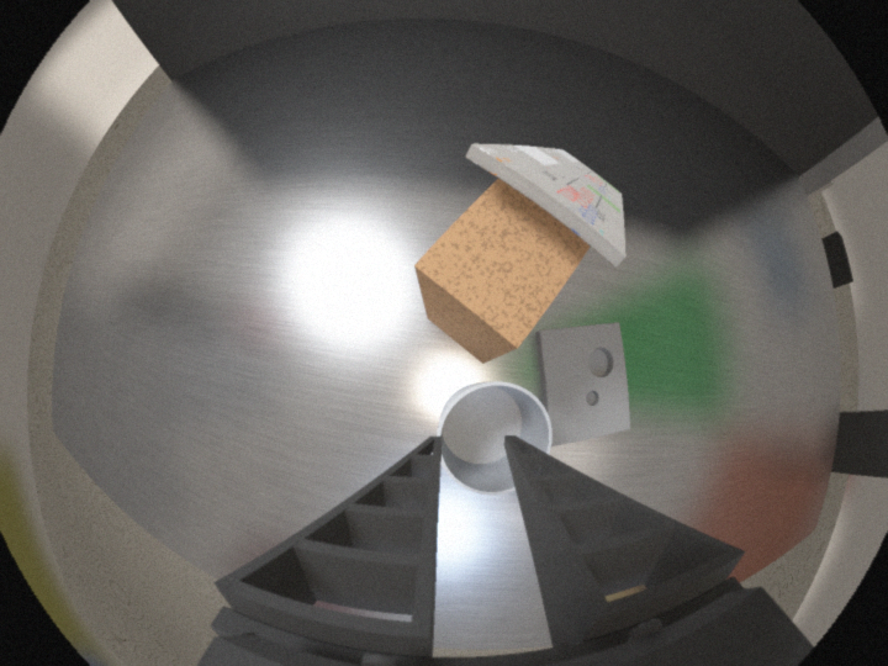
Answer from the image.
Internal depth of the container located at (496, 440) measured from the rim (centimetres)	5.5
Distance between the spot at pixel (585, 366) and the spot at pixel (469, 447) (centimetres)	9.9
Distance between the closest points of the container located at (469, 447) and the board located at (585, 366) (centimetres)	1.6
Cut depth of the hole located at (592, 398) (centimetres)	0.6
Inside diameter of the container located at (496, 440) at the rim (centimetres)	5.6
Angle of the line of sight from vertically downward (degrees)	9
